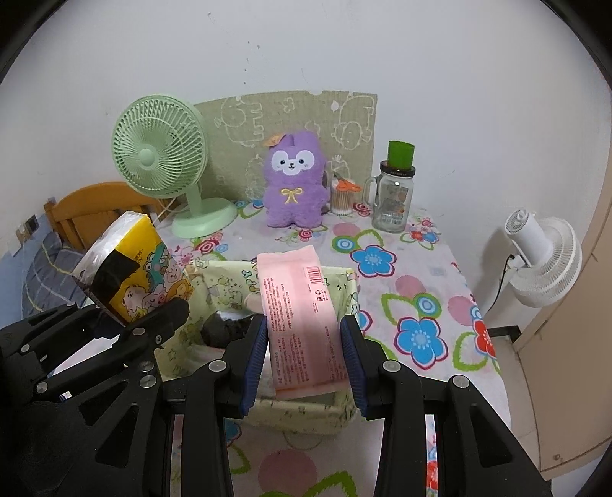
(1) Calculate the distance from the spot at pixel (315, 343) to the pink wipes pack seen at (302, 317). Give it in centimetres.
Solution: 1.5 cm
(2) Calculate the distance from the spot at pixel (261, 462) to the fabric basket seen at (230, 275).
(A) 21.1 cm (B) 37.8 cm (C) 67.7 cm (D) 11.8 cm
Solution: A
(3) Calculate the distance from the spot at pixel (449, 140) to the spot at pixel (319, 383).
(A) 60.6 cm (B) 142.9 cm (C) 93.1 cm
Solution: A
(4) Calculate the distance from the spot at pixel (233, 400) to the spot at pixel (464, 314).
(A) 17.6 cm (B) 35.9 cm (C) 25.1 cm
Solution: B
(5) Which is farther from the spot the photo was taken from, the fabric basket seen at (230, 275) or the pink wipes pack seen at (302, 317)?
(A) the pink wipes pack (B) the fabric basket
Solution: B
